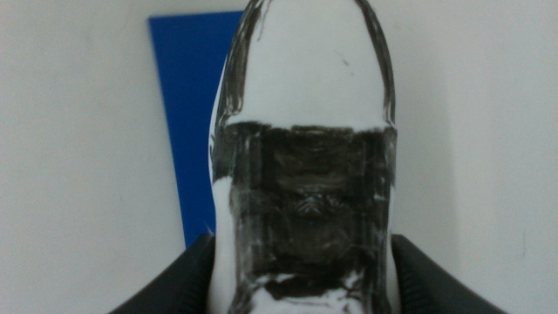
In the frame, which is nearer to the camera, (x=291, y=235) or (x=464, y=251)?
(x=291, y=235)

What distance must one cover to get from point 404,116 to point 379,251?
0.093m

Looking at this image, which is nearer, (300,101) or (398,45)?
(300,101)

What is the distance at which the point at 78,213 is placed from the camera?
0.536 feet

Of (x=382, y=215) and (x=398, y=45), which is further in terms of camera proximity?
(x=398, y=45)

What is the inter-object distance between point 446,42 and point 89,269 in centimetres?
19.6

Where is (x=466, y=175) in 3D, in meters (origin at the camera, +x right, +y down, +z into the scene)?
(0.098, 0.010, 0.207)

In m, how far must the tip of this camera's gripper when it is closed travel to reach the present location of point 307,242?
0.039

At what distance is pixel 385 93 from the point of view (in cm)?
18.0

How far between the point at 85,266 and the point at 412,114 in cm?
16.4

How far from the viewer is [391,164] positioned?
7.37 inches

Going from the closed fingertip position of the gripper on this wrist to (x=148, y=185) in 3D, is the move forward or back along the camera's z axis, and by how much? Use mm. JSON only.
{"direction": "forward", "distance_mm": 50}

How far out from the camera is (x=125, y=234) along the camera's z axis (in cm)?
16.8

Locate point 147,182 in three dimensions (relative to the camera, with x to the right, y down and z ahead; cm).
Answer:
(-5.6, 1.1, 16.8)

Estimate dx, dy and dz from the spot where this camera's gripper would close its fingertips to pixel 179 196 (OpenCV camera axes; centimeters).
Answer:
(-5.0, -1.4, 5.3)

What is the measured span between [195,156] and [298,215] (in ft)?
0.320

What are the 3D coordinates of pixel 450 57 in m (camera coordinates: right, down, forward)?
(0.086, -0.050, 0.198)

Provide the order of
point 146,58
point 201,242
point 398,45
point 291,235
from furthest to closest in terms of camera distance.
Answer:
point 398,45
point 146,58
point 201,242
point 291,235

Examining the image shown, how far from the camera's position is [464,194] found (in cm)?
20.8

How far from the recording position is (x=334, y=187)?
0.278 ft

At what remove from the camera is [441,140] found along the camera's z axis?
0.201 m

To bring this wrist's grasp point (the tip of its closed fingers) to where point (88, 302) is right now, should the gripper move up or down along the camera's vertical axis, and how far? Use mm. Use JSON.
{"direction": "down", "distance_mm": 30}

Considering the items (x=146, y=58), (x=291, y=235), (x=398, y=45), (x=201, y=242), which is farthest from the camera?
(x=398, y=45)

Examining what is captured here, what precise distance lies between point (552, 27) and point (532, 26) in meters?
0.014

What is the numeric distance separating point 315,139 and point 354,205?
0.055 ft

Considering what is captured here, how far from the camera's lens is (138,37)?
164 millimetres

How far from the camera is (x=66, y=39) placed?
0.518 feet
